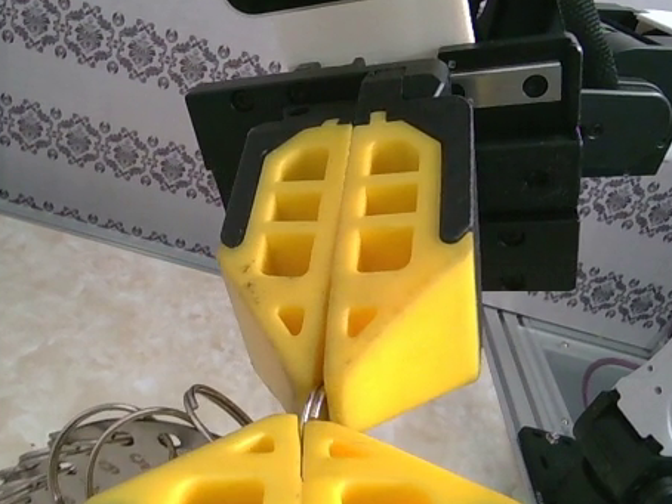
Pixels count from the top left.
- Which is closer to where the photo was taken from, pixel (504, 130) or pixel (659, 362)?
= pixel (504, 130)
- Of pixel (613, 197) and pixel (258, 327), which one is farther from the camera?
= pixel (613, 197)
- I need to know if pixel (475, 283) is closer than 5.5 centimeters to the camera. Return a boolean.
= False
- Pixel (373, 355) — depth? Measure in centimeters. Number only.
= 9.8
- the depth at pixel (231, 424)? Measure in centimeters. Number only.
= 52.7
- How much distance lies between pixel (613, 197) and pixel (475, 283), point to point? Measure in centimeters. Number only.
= 70.5
